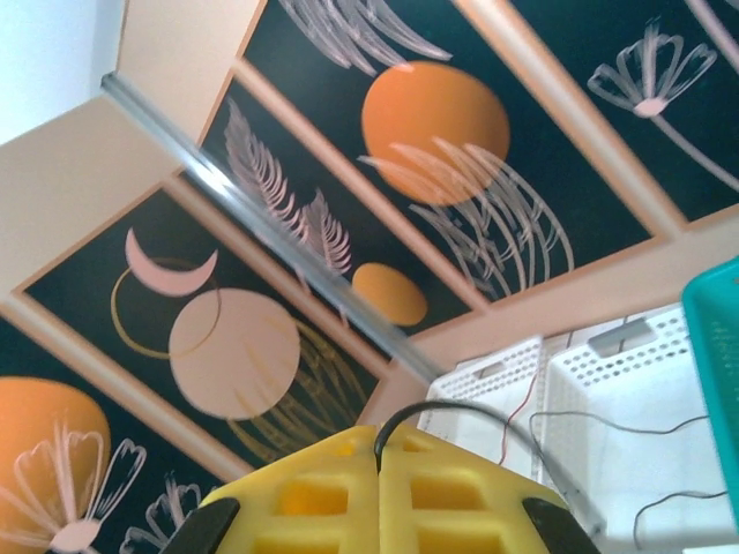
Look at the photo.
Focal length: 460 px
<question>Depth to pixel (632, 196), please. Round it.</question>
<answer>Approximately 60 cm.</answer>
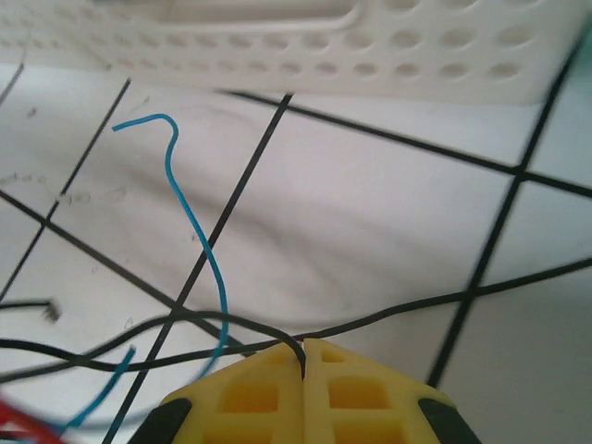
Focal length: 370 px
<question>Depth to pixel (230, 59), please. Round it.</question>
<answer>Approximately 14 cm.</answer>
